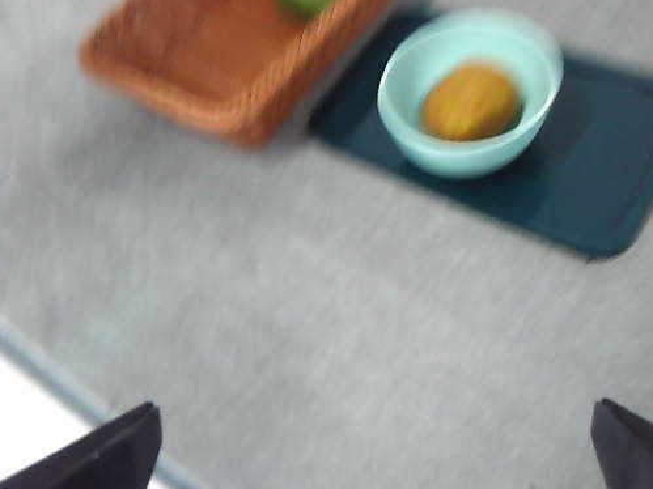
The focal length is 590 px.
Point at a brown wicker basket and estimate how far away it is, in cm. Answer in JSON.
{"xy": [202, 45], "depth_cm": 54.4}
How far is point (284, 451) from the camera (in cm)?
36.2
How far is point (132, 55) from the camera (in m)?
0.519
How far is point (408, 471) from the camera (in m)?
0.345
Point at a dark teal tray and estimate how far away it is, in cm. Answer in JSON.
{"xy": [582, 188], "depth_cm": 41.2}
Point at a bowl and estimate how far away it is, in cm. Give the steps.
Location: (501, 38)
Endpoints: (394, 53), (540, 126)
Size in the image = sqrt((540 - 394)^2 + (126 - 53)^2) = 163 px
True size ≈ 11.6 cm
Distance from the camera = focal length * true size / size in the image = 590 * 11.6 / 163 = 42.0 cm
